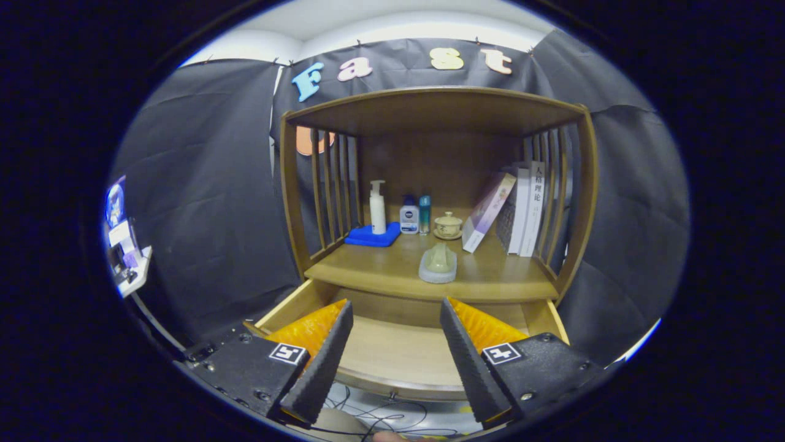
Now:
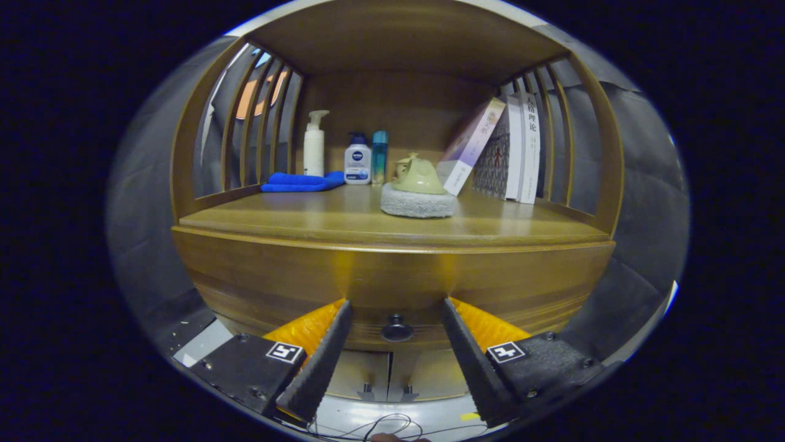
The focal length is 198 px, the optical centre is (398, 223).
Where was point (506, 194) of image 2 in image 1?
[509, 251]
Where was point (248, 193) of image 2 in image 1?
[337, 245]
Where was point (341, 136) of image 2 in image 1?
[397, 197]
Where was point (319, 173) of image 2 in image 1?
[383, 229]
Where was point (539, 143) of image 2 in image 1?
[540, 209]
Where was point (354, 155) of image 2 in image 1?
[406, 214]
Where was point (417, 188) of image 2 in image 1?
[436, 269]
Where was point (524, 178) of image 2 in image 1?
[524, 239]
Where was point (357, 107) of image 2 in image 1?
[406, 171]
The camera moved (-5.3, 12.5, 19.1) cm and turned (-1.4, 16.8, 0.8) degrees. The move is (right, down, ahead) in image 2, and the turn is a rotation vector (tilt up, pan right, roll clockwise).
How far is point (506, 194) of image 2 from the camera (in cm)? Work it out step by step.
Same point in image 1: (509, 251)
Lens distortion: too large to triangulate
Depth: about 31.7 cm
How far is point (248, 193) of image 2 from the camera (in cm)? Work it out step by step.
Same point in image 1: (337, 245)
Lens distortion: too large to triangulate
Depth: about 26.8 cm
